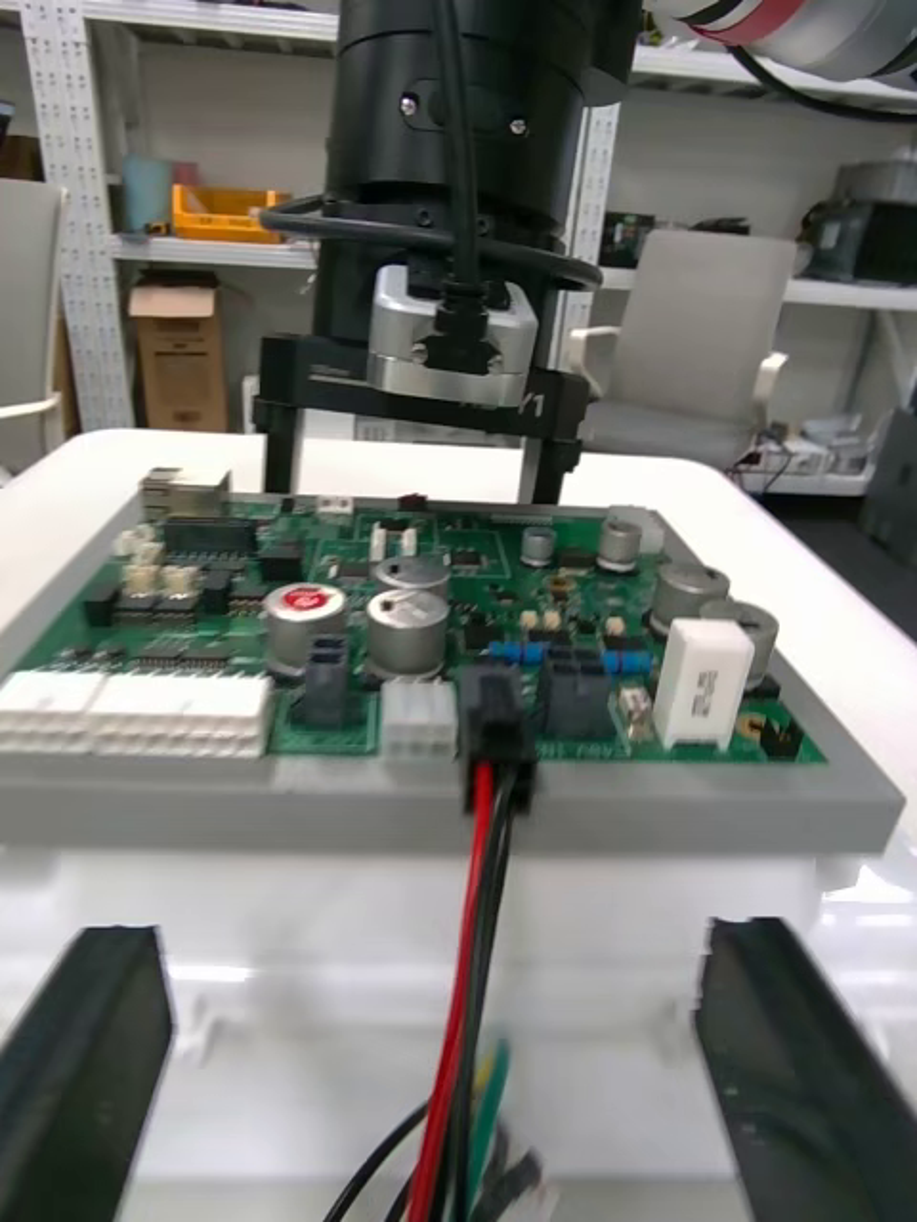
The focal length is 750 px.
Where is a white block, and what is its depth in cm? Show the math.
Location: (702, 684)
Endpoints: (690, 741), (716, 621)
Apparent size = √((716 - 690)² + (741 - 621)²) = 123 px
True size ≈ 2.4 cm
Depth = focal length × true size / apparent size = 750 × 2.4 / 123 = 14.6 cm
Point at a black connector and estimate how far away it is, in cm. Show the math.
Location: (491, 715)
Endpoints: (460, 741), (533, 737)
Apparent size = √((533 - 460)² + (741 - 737)²) = 73 px
True size ≈ 1.3 cm
Depth = focal length × true size / apparent size = 750 × 1.3 / 73 = 13.4 cm
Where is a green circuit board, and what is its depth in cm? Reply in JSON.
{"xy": [488, 579], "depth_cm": 21.4}
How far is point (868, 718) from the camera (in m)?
0.43
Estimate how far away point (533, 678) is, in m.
0.17
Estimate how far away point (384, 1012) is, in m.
0.16
